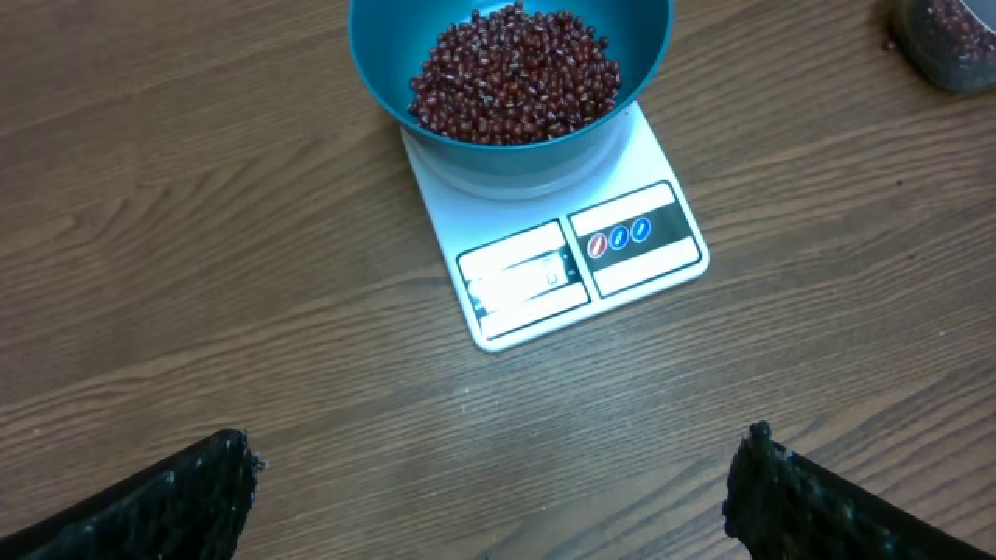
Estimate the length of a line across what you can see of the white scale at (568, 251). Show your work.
True span ≈ 15.1 cm
Edge pixels: (441, 245), (667, 161)
Apparent span = √((667 - 441)² + (245 - 161)²) = 241 px
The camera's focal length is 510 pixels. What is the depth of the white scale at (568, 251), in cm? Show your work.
Depth = focal length · true span / apparent span = 510 · 15.1 / 241 = 32.0 cm
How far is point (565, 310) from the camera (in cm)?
30.3
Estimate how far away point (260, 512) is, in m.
0.29
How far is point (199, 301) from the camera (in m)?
0.33
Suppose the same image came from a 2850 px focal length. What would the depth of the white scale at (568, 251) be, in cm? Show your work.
Depth = focal length · true span / apparent span = 2850 · 15.1 / 241 = 178.6 cm
